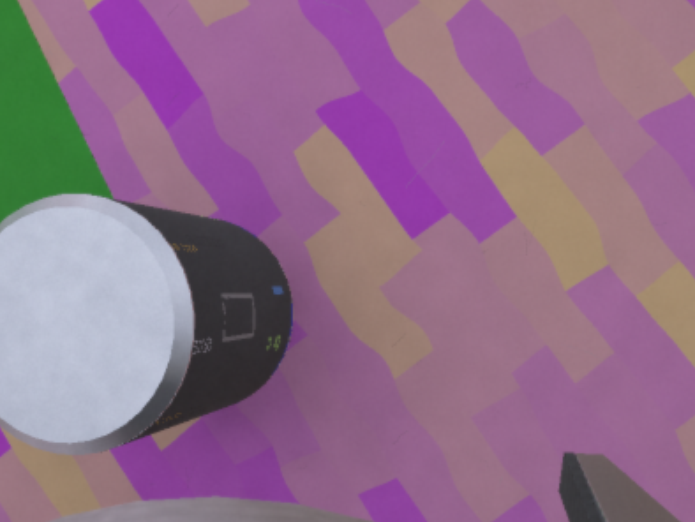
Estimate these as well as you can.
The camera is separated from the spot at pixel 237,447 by 371mm.
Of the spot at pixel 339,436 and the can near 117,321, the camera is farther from the spot at pixel 339,436.
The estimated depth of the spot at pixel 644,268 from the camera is 341mm.
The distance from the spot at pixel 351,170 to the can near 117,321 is 130mm.
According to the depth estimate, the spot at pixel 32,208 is 272mm from the camera.
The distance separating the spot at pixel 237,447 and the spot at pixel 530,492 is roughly 111mm.
